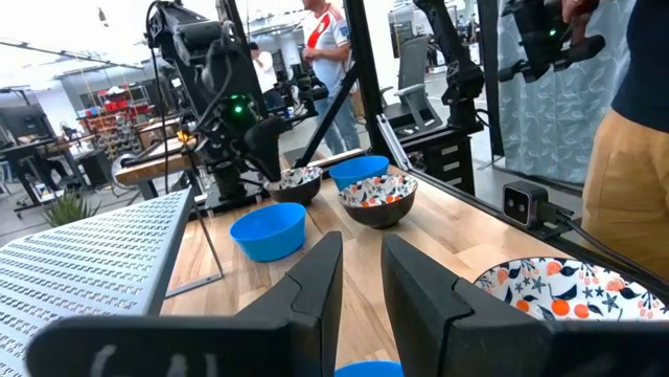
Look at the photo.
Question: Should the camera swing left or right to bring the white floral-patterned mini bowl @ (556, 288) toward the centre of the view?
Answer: right

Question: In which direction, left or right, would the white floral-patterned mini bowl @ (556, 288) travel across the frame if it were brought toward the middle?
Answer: left

